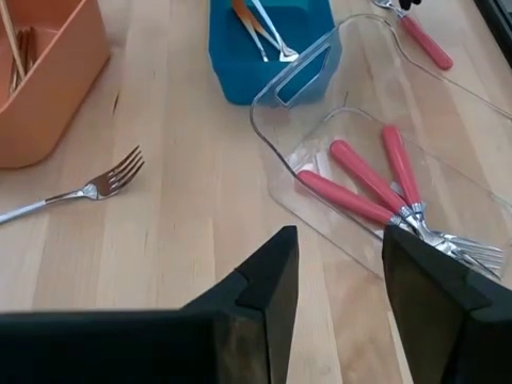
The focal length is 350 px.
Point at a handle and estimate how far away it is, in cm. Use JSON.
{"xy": [333, 192], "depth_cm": 32.6}
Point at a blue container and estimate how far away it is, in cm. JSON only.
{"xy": [302, 19], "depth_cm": 44.9}
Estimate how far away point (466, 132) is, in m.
0.389
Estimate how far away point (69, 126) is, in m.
0.347
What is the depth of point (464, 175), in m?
0.361
